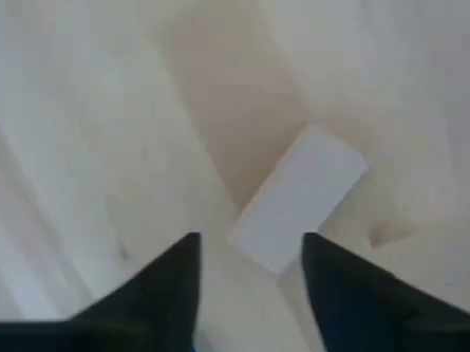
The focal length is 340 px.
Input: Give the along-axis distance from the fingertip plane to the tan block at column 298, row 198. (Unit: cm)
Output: approx. 4.2 centimetres
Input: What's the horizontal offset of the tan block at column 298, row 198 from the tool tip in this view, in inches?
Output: 0.8 inches to the right
